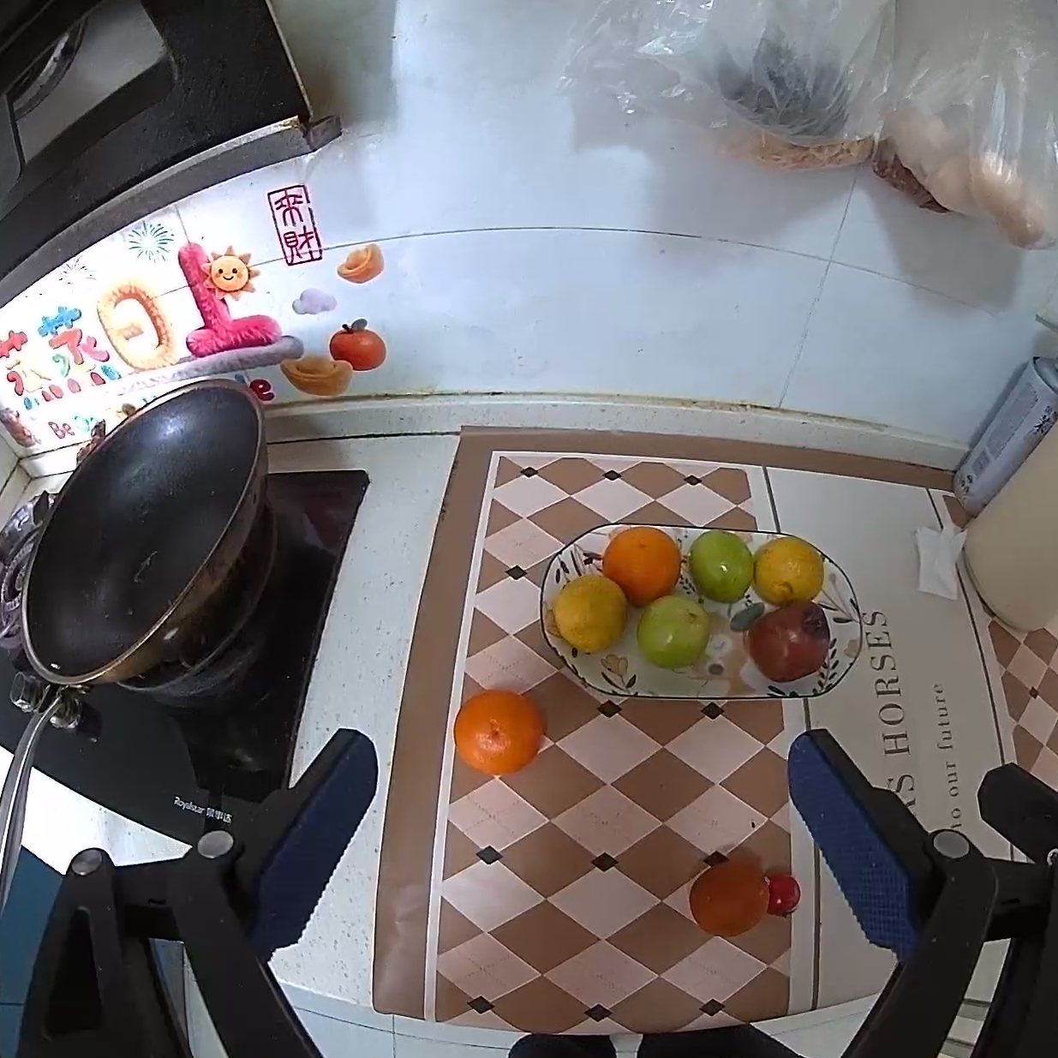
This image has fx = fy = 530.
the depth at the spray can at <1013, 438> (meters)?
~0.420 meters.
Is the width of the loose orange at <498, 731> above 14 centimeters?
Nope.
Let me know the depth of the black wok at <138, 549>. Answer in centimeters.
~39.4 centimeters.
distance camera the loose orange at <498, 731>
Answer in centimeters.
~34.6 centimeters.
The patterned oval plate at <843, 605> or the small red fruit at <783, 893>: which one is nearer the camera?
The small red fruit.
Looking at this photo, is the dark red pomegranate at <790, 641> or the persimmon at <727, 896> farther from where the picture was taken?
The dark red pomegranate.
